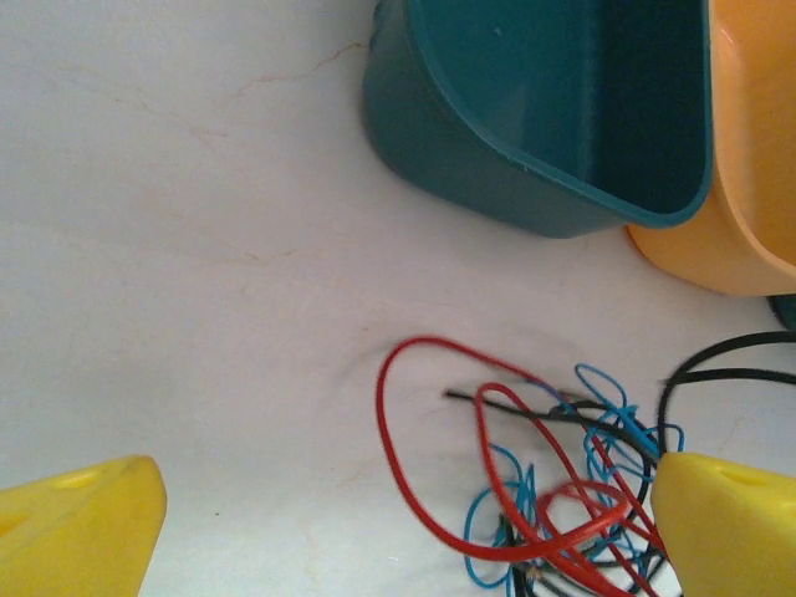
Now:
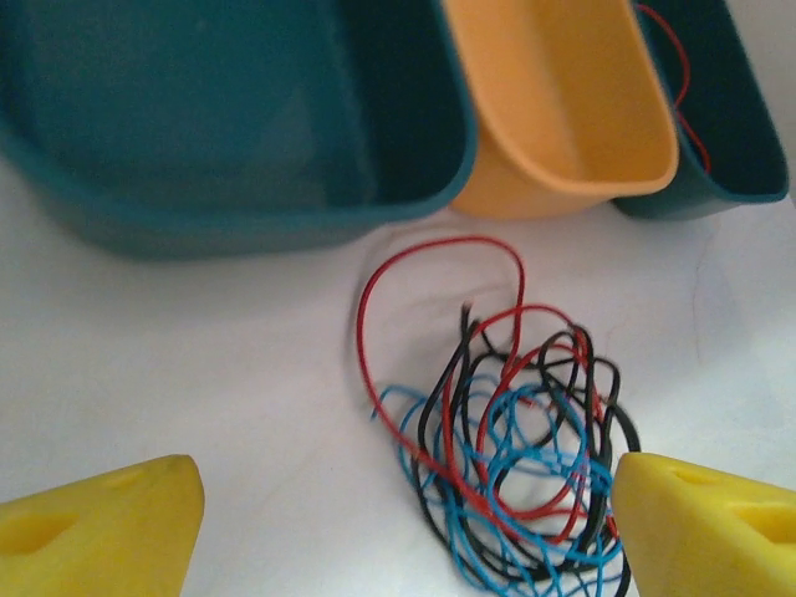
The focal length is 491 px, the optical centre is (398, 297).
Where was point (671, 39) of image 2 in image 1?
out of view
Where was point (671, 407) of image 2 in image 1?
hidden
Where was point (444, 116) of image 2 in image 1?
[680, 159]
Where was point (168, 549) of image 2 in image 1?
on the gripper
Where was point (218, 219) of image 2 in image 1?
[523, 159]
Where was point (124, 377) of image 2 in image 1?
[363, 269]
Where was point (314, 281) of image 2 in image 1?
[513, 259]
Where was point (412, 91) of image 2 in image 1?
[651, 133]
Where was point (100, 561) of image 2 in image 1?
on the gripper
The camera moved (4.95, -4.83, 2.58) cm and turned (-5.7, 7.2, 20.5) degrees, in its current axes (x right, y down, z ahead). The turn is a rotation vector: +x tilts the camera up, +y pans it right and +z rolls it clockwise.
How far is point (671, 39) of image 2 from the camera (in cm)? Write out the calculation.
In image 1: out of view, so can't triangulate
Depth by eye ≈ 43.1 cm
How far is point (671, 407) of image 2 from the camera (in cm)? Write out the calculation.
In image 1: hidden, so can't triangulate
Depth by eye ≈ 32.8 cm
